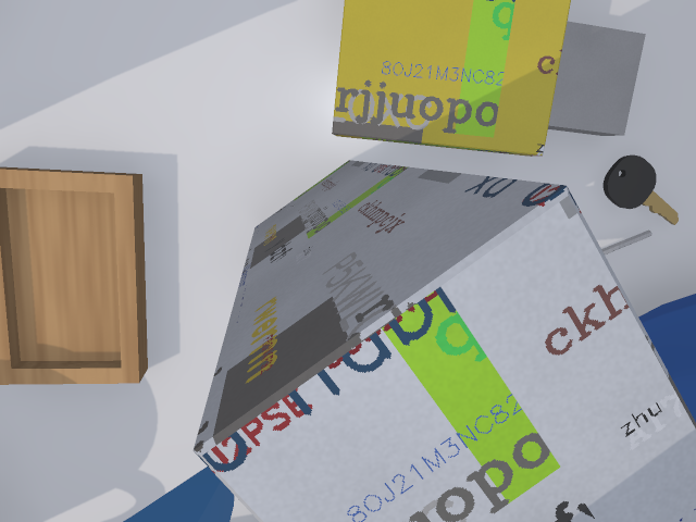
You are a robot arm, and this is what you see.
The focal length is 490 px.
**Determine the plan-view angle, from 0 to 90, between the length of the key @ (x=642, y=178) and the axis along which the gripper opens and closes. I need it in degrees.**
37

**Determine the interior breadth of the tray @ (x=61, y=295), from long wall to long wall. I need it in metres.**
0.044

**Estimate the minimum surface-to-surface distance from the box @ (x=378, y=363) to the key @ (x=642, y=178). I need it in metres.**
0.103

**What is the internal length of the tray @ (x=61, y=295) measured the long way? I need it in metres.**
0.077

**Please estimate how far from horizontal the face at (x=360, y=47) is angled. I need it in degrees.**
13

